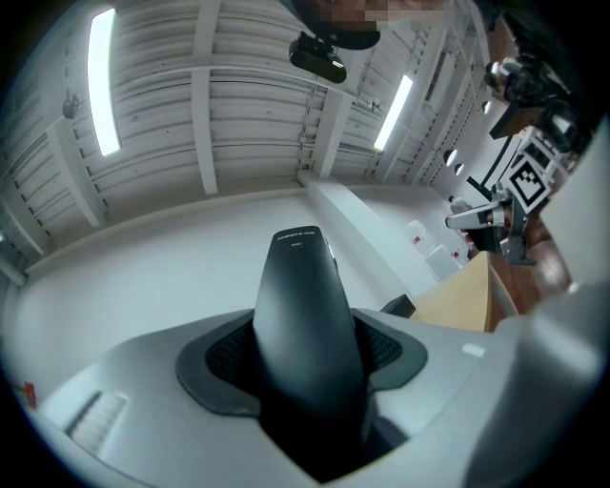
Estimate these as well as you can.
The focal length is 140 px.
(1) How far off is the point at (397, 201) from whoever took this picture?
A. 117.4 inches
B. 78.8 inches
Solution: B
(2) Tell me which of the point at (243, 142) and the point at (370, 318) is more distant from the lens.
A. the point at (243, 142)
B. the point at (370, 318)
Solution: A
(3) Kindly provide the distance between the point at (275, 335) and the point at (195, 177).
A. 65.7 inches
B. 36.9 inches
C. 20.7 inches
D. 117.1 inches
Solution: A
(4) Checking: how far is the point at (252, 330) from my camera right now?
A. 5.7 inches
B. 3.4 inches
C. 1.3 inches
D. 2.1 inches
Solution: B
(5) How much distance separates the camera from the point at (328, 213)?
A. 85.1 inches
B. 124.4 inches
C. 58.2 inches
Solution: C
(6) please estimate depth for the point at (275, 335)
A. 1.8 inches
B. 3.1 inches
Solution: B
(7) depth from camera for the point at (195, 177)
A. 125.3 inches
B. 75.3 inches
C. 45.3 inches
D. 27.2 inches
Solution: C
